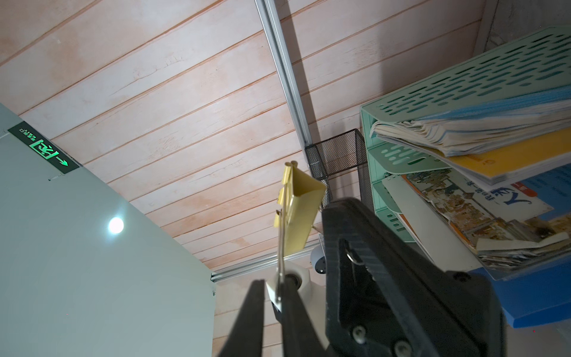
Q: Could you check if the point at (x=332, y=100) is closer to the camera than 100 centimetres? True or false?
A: true
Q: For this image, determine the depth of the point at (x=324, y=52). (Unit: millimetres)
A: 413 millimetres or so.
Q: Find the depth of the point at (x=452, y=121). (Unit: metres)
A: Somewhere near 0.190 metres.
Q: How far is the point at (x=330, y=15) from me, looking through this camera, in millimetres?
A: Maybe 374 millimetres.
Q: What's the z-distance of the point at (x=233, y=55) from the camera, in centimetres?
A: 40.6 centimetres from the camera.
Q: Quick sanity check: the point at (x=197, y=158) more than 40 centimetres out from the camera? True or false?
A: true
